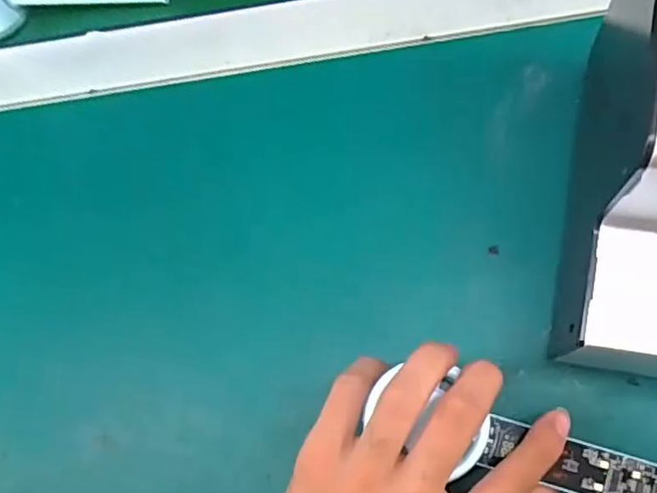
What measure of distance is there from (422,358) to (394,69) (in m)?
0.207

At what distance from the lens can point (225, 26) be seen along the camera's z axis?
42.4 centimetres

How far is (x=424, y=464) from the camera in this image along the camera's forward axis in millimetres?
232

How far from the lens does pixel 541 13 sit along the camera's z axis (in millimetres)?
368

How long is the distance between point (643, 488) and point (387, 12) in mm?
317

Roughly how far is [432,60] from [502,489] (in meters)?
0.256

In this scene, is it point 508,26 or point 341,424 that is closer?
point 341,424

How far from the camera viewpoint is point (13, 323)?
1.960ft

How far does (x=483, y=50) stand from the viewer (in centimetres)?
37.0

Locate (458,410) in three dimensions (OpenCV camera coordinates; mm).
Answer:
(55, 68, 234)

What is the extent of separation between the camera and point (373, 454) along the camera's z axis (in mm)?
237

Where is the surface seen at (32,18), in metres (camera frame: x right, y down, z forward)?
(-0.187, -0.143, 0.432)

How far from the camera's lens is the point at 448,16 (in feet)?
1.257

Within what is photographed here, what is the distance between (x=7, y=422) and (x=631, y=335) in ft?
1.917

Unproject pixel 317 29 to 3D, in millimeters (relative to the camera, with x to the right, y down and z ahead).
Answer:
(-4, -135, 407)

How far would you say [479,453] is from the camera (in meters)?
0.257

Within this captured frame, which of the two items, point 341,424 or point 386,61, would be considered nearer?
point 341,424

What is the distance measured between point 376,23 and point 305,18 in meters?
0.051

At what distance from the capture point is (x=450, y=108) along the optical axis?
0.373 meters
